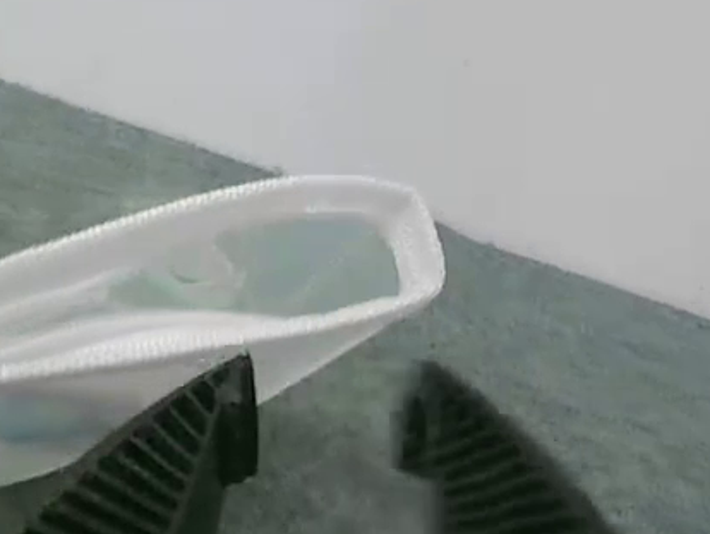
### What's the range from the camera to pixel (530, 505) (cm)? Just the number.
9.6

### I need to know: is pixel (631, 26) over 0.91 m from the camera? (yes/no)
No

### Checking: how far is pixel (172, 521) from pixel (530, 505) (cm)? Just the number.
4.3

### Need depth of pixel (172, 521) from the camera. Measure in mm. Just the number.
96

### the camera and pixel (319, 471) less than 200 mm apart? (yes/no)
No

